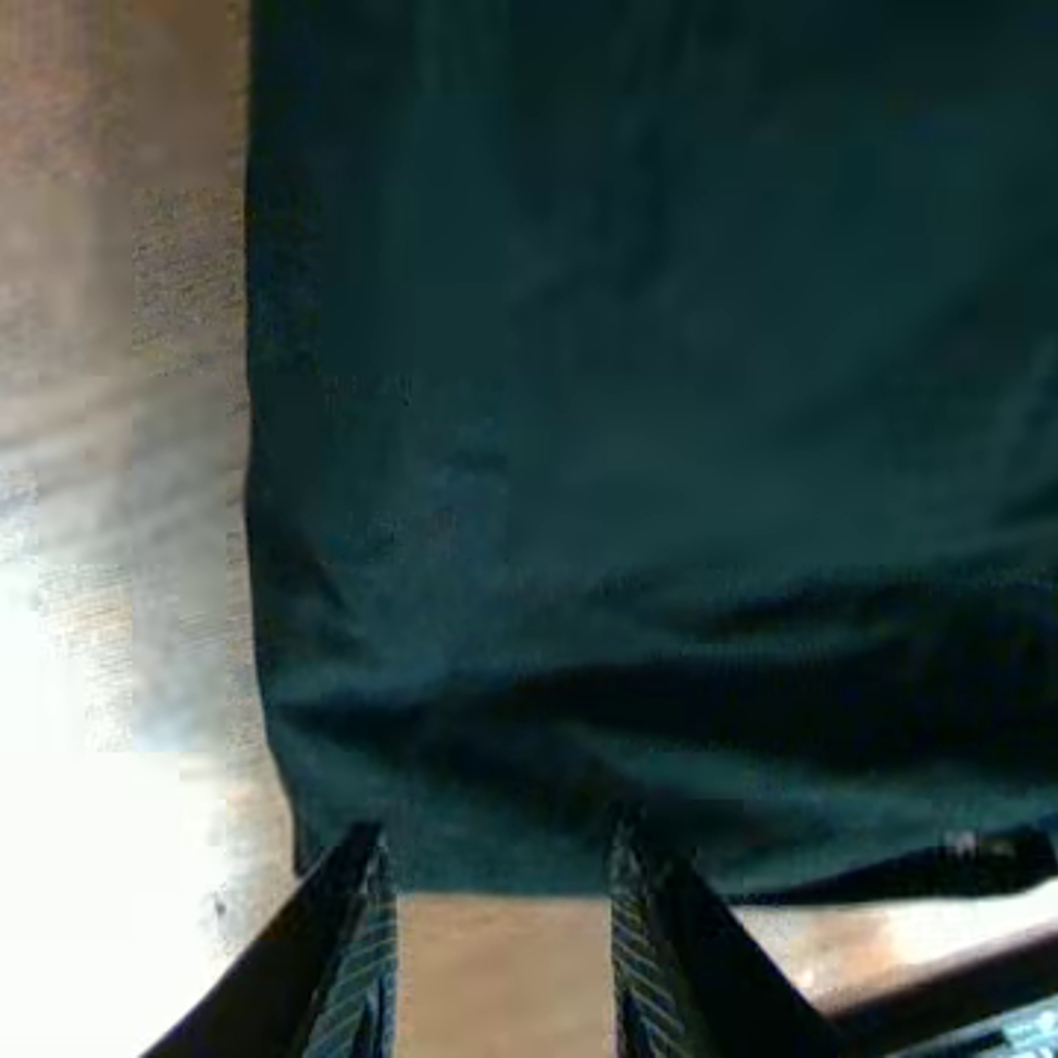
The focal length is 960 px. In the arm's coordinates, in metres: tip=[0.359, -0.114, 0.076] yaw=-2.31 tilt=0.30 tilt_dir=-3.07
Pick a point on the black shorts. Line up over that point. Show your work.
Black shorts: pixel (747, 442)
Going straight down, the gripper lands at: (405, 453)
Offset right in the picture ≈ 0.060 m
Offset up in the picture ≈ -0.006 m
Picture right, in the arm's axes = (cos(yaw), sin(yaw)) = (cos(-2.31), sin(-2.31)) = (-0.674, -0.739)
Picture up, in the arm's axes = (-sin(yaw), cos(yaw)) = (0.739, -0.674)
Move = offset right * picture right + offset up * picture up = 0.060 * (-0.674, -0.739) + (-0.006) * (0.739, -0.674) = (-0.045, -0.040) m
New position = tip + move = (0.359, -0.114) + (-0.045, -0.040) = (0.314, -0.154) m
Length of the move = sqrt((-0.045)^2 + (-0.040)^2) = 0.060 m
Lined up before the move (within 0.02 m)? 0.060 >= 0.02, so no
